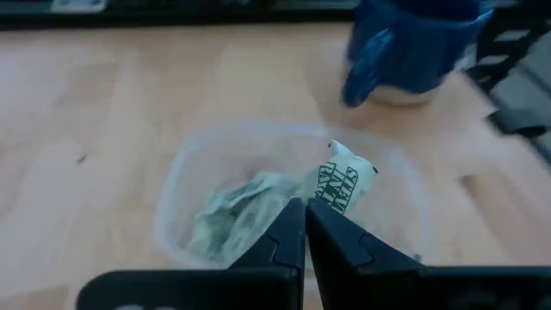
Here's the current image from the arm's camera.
[request] Measure the spot at (160, 227) to the blue cup near (405, 39), straight line. Measure in cm.
[reply] I get 21.2 centimeters.
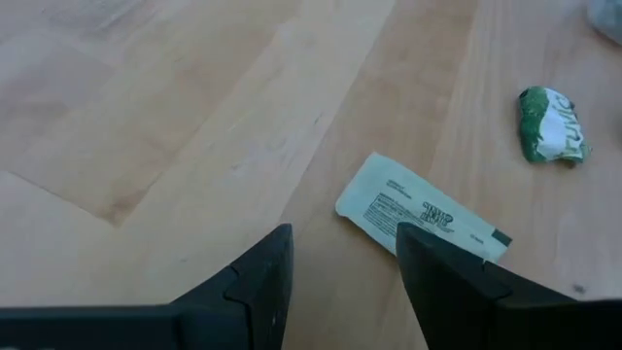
[request] Measure the flat white packet near (423, 210) to the crumpled green packet near (552, 123), straight line. Measure in cm.
[reply] I get 8.5 centimeters.
